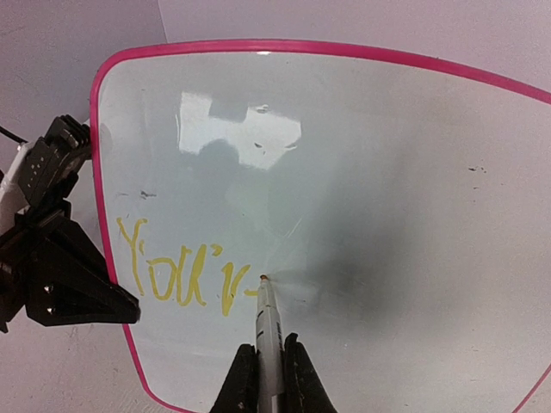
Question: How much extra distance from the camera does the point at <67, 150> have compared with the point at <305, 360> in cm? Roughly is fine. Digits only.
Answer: 6

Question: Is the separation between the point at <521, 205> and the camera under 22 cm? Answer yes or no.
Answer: Yes

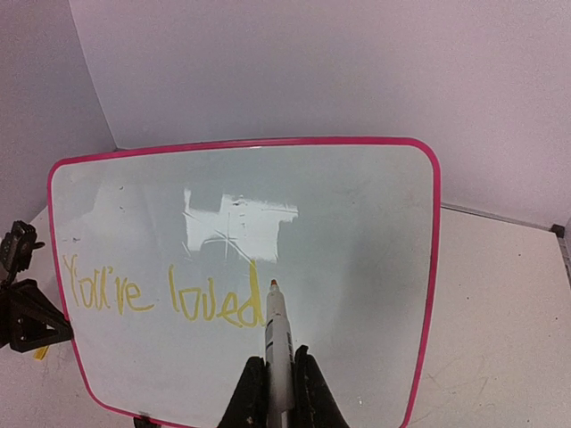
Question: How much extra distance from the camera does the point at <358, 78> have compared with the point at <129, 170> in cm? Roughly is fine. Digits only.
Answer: 23

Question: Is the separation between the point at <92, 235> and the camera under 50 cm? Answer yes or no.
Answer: Yes

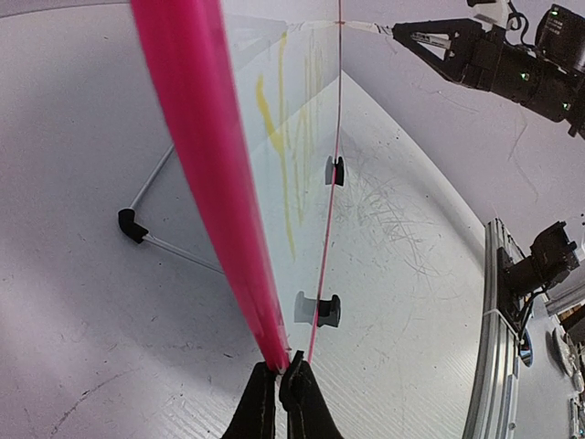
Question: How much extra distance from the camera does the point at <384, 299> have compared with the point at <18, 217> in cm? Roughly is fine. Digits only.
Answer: 14

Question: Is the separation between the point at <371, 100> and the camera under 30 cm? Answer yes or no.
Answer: No

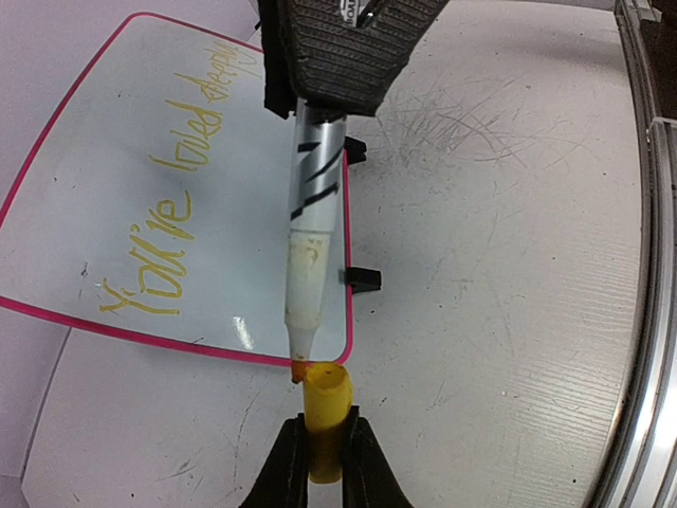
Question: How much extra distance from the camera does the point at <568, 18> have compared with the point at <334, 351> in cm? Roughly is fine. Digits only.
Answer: 11

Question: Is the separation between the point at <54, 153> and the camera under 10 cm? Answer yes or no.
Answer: No

